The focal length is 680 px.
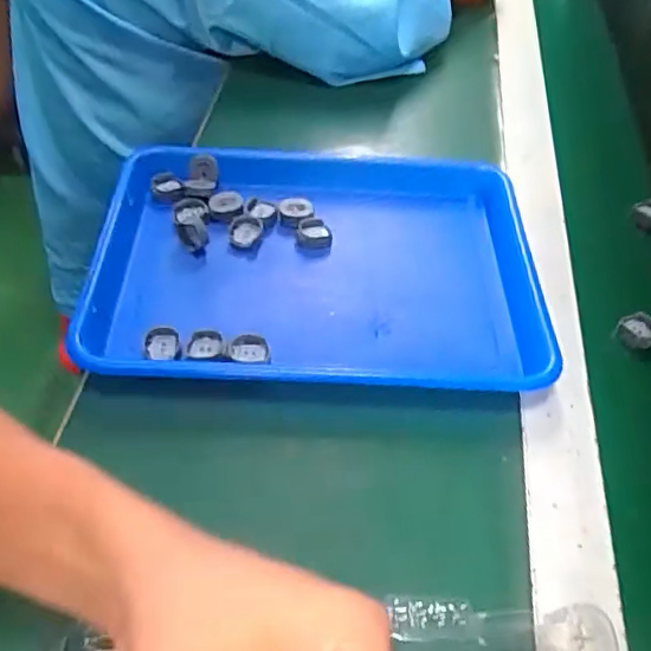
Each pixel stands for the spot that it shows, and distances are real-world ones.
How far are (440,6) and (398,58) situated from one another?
92 mm

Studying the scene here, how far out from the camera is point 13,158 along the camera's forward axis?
6.040 feet

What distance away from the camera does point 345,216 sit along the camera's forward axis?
596 mm

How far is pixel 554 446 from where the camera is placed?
17.62 inches

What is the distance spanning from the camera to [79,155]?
0.971m

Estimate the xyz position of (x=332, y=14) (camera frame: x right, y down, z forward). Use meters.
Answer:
(0.006, -0.310, 0.690)

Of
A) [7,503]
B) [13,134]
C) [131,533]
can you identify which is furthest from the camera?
[13,134]

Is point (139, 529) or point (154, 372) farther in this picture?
point (154, 372)

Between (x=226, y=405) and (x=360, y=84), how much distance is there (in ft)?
1.474

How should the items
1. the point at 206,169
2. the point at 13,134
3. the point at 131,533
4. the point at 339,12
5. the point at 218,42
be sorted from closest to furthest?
the point at 131,533 → the point at 206,169 → the point at 339,12 → the point at 218,42 → the point at 13,134

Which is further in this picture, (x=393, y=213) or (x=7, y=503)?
(x=393, y=213)

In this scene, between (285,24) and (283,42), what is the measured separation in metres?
0.026

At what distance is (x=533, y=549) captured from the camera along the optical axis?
1.303 feet

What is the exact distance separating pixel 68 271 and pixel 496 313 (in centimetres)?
91.2

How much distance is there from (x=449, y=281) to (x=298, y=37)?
327 millimetres

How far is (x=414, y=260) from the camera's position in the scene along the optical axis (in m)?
0.563

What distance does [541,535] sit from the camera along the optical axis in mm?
405

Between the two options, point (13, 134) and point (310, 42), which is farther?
point (13, 134)

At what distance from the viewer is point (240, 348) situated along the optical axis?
0.469 metres

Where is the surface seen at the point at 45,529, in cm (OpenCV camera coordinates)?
(-10.8, 7.9, 26.1)

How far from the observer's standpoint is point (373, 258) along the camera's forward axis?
0.559 m

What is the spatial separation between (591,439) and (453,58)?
0.497m

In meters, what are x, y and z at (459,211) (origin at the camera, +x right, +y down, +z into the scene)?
(0.120, -0.102, 0.615)
